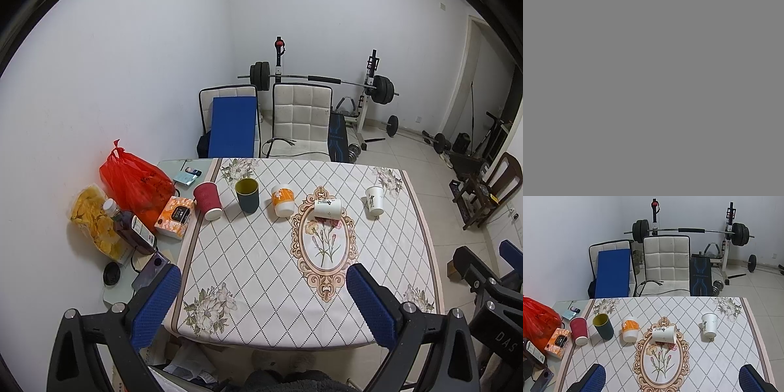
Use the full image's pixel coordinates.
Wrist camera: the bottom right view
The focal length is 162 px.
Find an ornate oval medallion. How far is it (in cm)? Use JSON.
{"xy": [661, 360], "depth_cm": 61.8}
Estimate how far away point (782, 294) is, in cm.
203.4
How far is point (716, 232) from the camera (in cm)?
190.6
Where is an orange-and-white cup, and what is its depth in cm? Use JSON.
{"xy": [630, 329], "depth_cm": 64.1}
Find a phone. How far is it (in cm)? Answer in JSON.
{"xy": [542, 383], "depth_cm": 50.6}
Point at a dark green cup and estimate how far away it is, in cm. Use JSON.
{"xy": [604, 326], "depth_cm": 61.8}
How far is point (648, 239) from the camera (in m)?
1.253
